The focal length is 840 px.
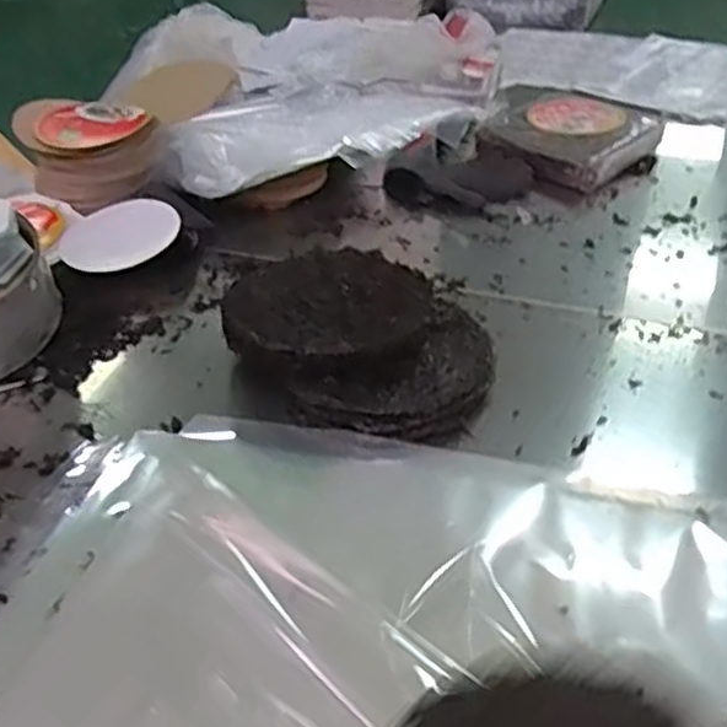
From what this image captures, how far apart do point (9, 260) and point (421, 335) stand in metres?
0.396

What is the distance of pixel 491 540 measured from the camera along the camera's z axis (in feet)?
2.056

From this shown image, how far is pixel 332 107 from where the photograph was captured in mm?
1188

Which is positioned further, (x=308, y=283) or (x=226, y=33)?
(x=226, y=33)

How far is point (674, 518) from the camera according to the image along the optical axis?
65.8 centimetres

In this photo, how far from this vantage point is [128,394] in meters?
0.796

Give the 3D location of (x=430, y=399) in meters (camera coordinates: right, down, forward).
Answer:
(0.059, 0.031, 0.735)

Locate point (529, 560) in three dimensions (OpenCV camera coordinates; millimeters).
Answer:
(121, 143, 613)

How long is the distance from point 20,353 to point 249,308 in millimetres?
229

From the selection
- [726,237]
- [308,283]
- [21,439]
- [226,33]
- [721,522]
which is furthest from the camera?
[226,33]

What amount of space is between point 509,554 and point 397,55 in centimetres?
107.8

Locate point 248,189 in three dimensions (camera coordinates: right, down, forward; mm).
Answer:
(-138, -209, 1005)

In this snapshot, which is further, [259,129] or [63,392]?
[259,129]

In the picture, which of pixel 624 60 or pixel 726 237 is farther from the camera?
pixel 624 60

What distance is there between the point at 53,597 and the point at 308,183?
638mm

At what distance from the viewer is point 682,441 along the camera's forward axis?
73.6 centimetres

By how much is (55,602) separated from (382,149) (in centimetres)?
70.4

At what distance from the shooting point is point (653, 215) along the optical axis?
105.0 cm

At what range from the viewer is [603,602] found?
1.912 ft

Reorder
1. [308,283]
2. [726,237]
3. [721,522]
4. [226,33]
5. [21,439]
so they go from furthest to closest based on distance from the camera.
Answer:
[226,33]
[726,237]
[308,283]
[21,439]
[721,522]

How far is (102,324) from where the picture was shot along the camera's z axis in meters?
0.874

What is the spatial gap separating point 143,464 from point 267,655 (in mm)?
223

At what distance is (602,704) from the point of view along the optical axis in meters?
0.402
